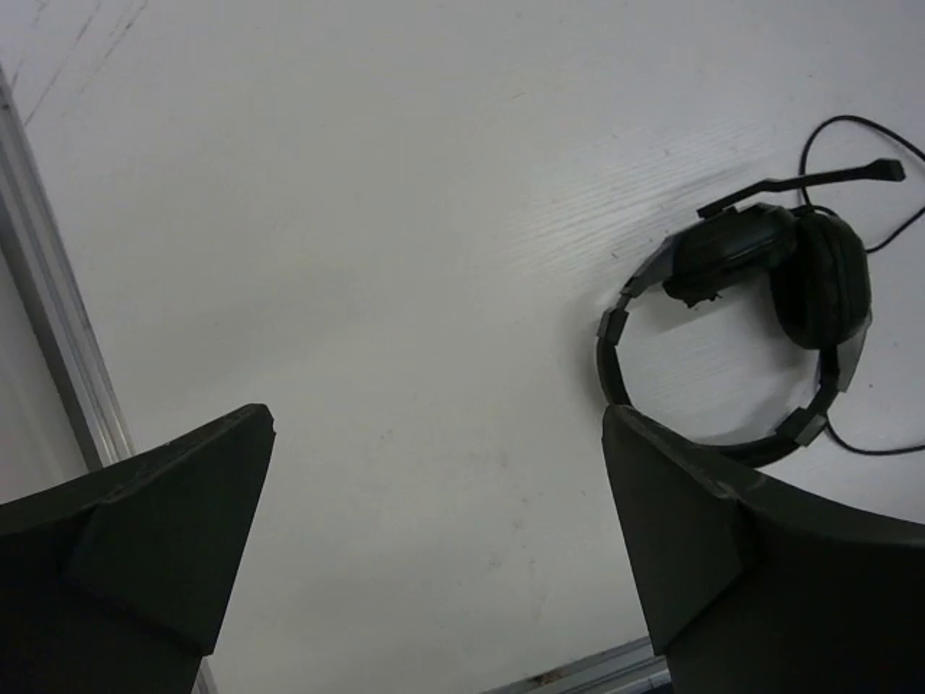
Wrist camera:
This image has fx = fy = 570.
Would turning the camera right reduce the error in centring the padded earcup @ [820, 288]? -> yes
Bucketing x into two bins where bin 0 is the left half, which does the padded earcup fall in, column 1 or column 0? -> column 1
